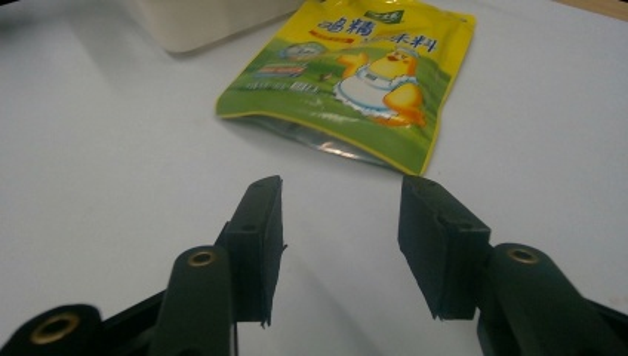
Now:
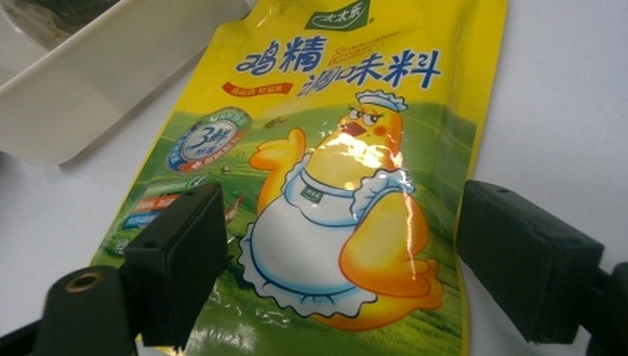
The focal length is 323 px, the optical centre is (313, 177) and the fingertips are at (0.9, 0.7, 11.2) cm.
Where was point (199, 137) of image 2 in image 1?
[295, 50]
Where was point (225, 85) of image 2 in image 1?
[311, 31]
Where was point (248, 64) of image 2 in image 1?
[325, 25]
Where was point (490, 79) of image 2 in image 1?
[460, 62]
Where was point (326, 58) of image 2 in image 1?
[375, 32]
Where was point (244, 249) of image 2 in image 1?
[335, 88]
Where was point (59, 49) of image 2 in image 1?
out of view
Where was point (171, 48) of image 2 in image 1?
[272, 4]
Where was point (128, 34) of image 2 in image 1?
out of view
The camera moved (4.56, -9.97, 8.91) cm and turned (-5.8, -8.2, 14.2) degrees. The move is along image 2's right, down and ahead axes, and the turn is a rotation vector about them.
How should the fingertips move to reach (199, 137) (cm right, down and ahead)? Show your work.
Same point in image 1: (295, 50)
Lens distortion: small
Corrected for the turn = (295, 50) rotated by (5.8, 8.2, -14.2) degrees = (305, 15)
Shift in y = 15 - 137 = -122 px
Pixels from centre = 15 - 177 = -162 px
Depth = (focal length * move down - pixels from centre * move ahead) / shift = (323 * (-9.97) - (-162) * 8.91) / (-122) = (-3220.31 - (-1443.42)) / (-122) = -1776.89 / (-122) = 14.6 cm
Right of the camera = (x - centre x) * depth / focal length = (199 - 313) * 14.6 / 323 = -5.2 cm
Down from the camera = (y - centre y) * depth / focal length = (137 - 177) * 14.6 / 323 = -1.8 cm
Offset = (right, down, depth) - fingertips = (-5.2, -1.8, 14.6) - (0.9, 0.7, 11.2) = (-6.1, -2.5, 3.4) cm
Would the fingertips close on that exact spot? no
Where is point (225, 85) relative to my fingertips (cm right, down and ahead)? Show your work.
Same point in image 1: (311, 31)
Lens distortion: small
Corrected for the turn = (311, 31) rotated by (5.8, 8.2, -14.2) degrees = (316, -11)
Shift in y = -11 - 85 = -96 px
Pixels from centre = -11 - 177 = -188 px
Depth = (focal length * move down - pixels from centre * move ahead) / shift = (323 * (-9.97) - (-188) * 8.91) / (-96) = (-3220.31 - (-1675.08)) / (-96) = -1545.23 / (-96) = 16.1 cm
Right of the camera = (x - centre x) * depth / focal length = (225 - 313) * 16.1 / 323 = -4.4 cm
Down from the camera = (y - centre y) * depth / focal length = (85 - 177) * 16.1 / 323 = -4.6 cm
Offset = (right, down, depth) - fingertips = (-4.4, -4.6, 16.1) - (0.9, 0.7, 11.2) = (-5.3, -5.3, 4.9) cm
Would the fingertips close on that exact spot? no
